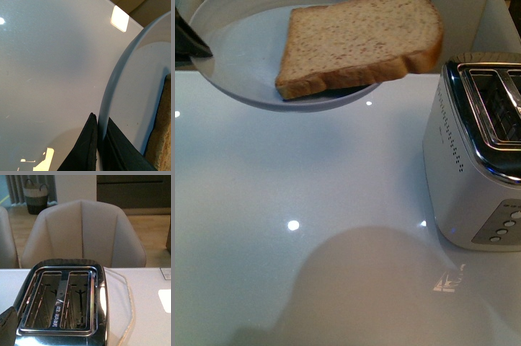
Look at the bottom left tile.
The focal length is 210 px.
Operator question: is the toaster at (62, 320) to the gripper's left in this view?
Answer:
Yes
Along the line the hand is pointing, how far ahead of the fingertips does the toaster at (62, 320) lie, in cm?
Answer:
16.7 centimeters
